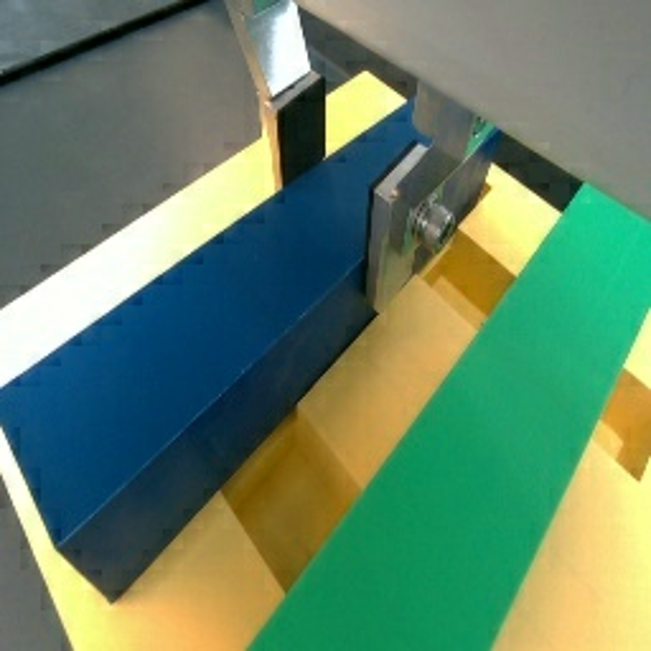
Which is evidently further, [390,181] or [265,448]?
[265,448]

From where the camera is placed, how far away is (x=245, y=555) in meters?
0.12

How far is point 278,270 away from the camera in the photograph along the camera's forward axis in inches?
4.71

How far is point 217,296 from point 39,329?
0.266 feet

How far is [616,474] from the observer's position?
5.25 inches

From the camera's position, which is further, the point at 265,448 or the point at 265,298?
the point at 265,448

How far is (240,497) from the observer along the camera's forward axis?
13.8 centimetres

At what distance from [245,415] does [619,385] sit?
0.492 ft

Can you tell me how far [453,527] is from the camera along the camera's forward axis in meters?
0.10

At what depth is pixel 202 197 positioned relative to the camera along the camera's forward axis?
0.598 feet

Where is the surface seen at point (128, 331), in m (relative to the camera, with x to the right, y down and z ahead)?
(-0.051, 0.001, 0.105)

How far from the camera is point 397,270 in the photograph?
126 mm

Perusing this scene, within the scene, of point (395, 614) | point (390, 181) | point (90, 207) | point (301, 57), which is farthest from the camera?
point (90, 207)

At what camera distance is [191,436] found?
96 mm

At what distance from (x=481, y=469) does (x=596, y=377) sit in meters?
0.05

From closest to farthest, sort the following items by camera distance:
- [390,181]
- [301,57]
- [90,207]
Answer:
[390,181] < [301,57] < [90,207]

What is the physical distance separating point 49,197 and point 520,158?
0.31 m

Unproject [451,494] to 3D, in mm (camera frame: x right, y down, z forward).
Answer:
(34, 32, 100)

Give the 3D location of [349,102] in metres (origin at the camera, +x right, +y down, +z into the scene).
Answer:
(0.018, -0.095, 0.225)

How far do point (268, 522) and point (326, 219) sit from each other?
0.08m

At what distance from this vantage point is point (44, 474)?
8.6 cm

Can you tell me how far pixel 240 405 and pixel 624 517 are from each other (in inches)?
4.92

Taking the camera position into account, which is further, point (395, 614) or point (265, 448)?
point (265, 448)
